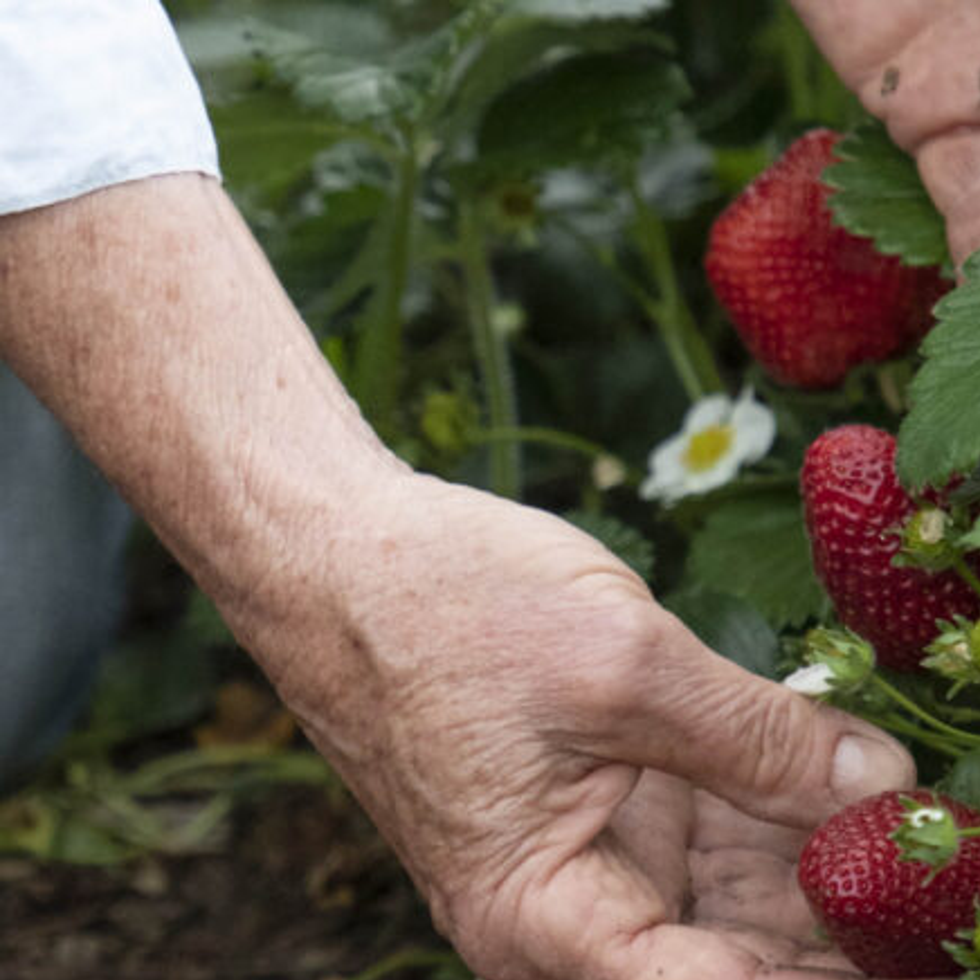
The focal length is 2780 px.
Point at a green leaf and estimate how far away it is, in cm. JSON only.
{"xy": [583, 113], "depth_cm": 74.5}
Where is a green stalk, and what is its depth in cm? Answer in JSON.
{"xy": [491, 351], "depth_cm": 79.0}
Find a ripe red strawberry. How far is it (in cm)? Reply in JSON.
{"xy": [812, 277], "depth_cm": 65.1}
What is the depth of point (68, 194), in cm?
57.0
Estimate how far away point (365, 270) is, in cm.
78.2
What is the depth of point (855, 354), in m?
0.66
